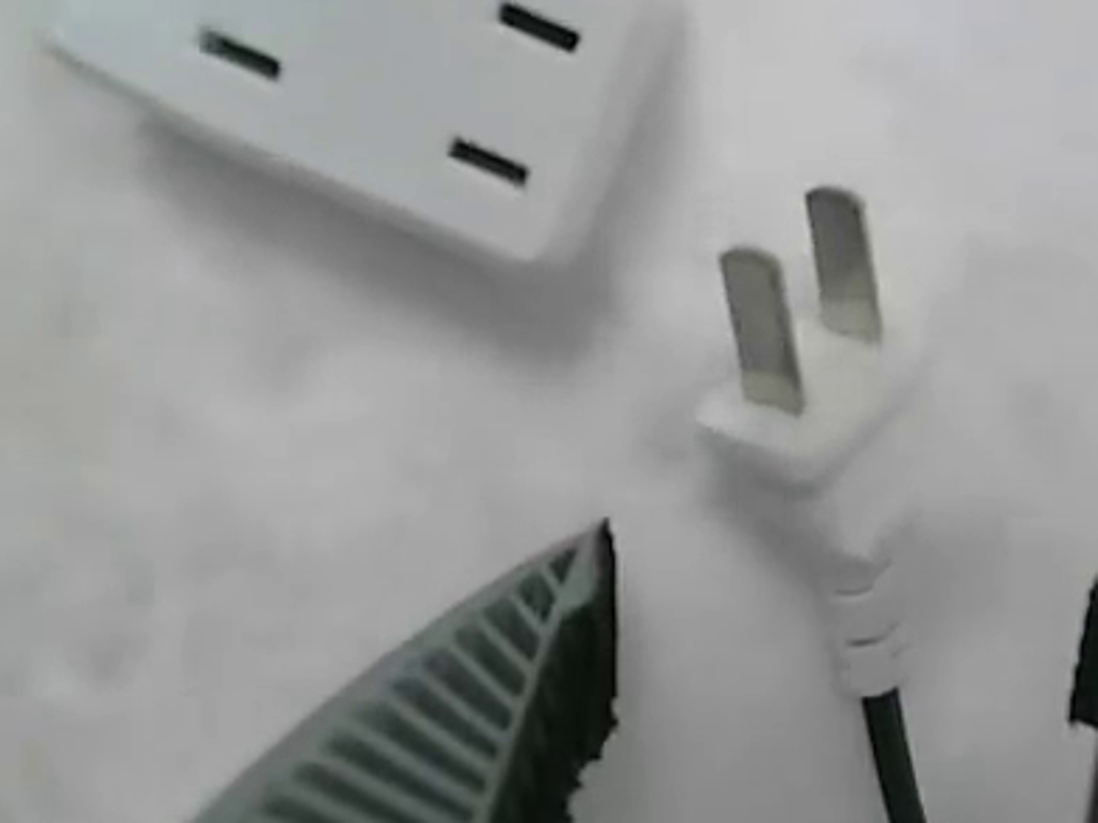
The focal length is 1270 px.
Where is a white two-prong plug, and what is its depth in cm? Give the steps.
Pixel: (810, 422)
Endpoints: (707, 432), (912, 447)
Size in the image = √((912 − 707)² + (447 − 432)²) = 206 px
Actual size ≈ 2.3 cm
Depth = focal length × actual size / size in the image = 1270 × 2.3 / 206 = 14.2 cm
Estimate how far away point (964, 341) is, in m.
0.14
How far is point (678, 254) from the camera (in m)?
0.13
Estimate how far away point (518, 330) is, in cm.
13.6
